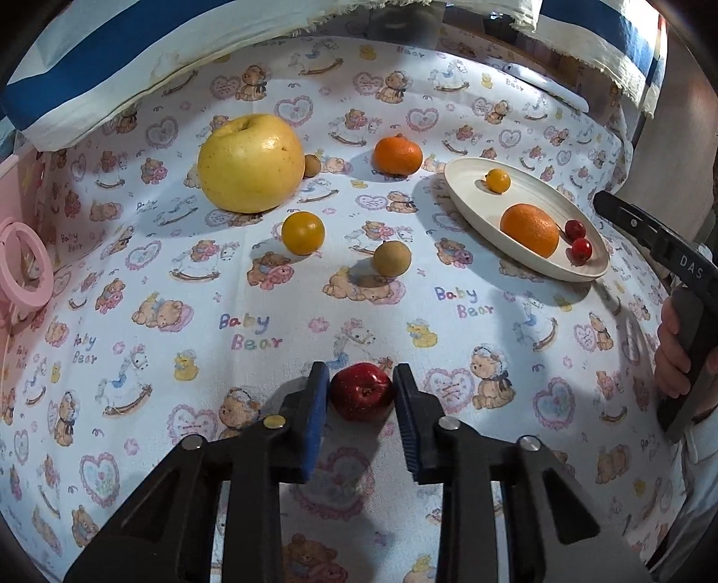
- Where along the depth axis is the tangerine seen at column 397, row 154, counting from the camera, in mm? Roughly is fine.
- roughly 236 mm
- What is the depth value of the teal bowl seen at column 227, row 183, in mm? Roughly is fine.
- not found
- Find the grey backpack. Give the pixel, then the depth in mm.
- not in frame
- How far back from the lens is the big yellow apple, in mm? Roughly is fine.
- roughly 159 mm
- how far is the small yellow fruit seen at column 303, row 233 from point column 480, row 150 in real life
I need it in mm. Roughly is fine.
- roughly 270 mm
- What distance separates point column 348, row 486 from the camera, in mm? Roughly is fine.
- roughly 98 mm
